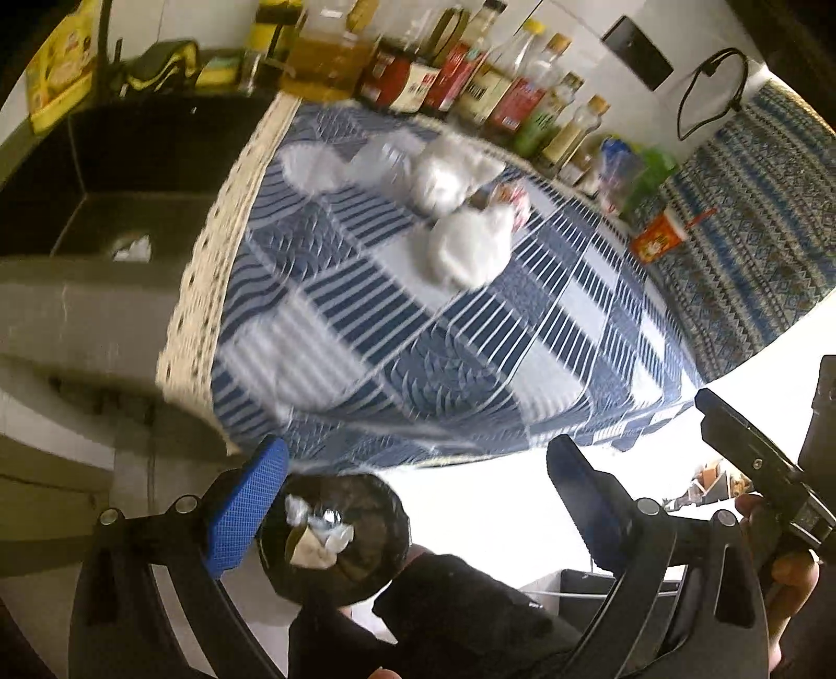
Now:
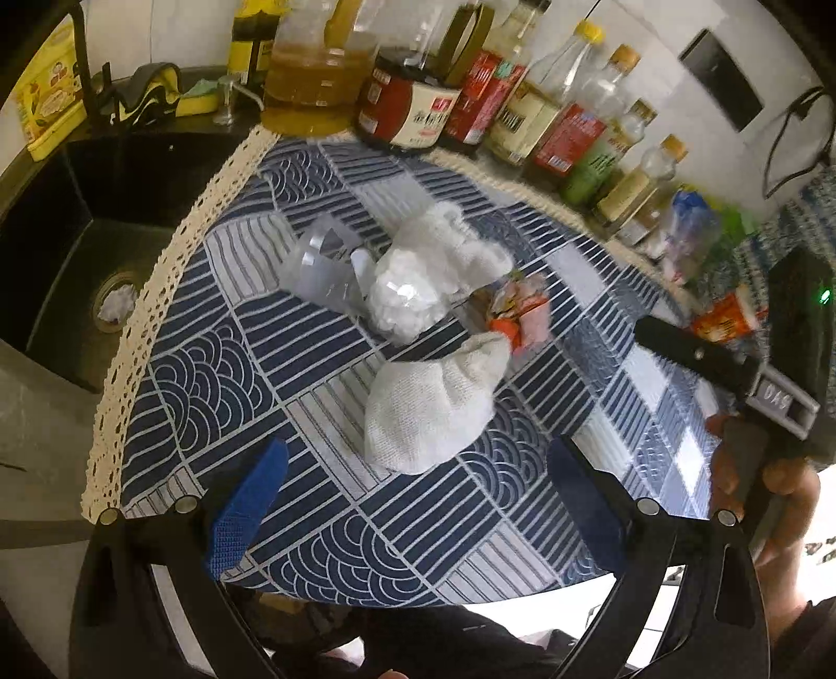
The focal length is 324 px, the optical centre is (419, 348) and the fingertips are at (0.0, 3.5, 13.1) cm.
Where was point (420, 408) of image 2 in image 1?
[473, 235]
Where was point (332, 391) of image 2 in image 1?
[400, 244]
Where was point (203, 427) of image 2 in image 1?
[307, 267]
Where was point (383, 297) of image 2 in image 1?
[429, 182]
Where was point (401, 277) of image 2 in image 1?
[440, 169]
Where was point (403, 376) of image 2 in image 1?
[458, 217]
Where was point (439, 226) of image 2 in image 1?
[457, 143]
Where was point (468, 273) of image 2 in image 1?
[477, 172]
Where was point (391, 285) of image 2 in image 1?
[435, 173]
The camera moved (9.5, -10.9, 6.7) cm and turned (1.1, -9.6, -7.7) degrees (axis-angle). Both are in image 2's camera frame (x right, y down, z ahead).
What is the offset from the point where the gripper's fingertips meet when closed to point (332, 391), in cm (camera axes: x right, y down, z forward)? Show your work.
In image 1: (400, 244)
Lens distortion: small
Without the rotation = (400, 244) rotated by (-1.1, 9.6, 7.7) degrees = (468, 252)
Shift in y = 252 - 391 = -139 px
Pixels from centre = 252 - 348 = -96 px
Depth = (focal length * move down - pixels from centre * move ahead) / shift = (324 * (-10.9) - (-96) * 6.7) / (-139) = (-3531.6 - (-643.2)) / (-139) = -2888.4 / (-139) = 20.8 cm
Right of the camera: about -5.8 cm
Down from the camera: about 2.9 cm
From the fingertips = (right, down, depth) - fingertips = (-5.8, 2.9, 20.8) - (0.0, 3.5, 13.1) = (-5.8, -0.6, 7.7) cm
Between the fingers? no
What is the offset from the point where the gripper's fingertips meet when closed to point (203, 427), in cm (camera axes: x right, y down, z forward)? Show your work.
In image 1: (307, 267)
Lens distortion: too large to triangulate
Depth by eye: about 15.9 cm
Right of the camera: about -13.0 cm
Down from the camera: about 4.7 cm
From the fingertips = (right, down, depth) - fingertips = (-13.0, 4.7, 15.9) - (0.0, 3.5, 13.1) = (-13.0, 1.2, 2.8) cm
Between the fingers? no
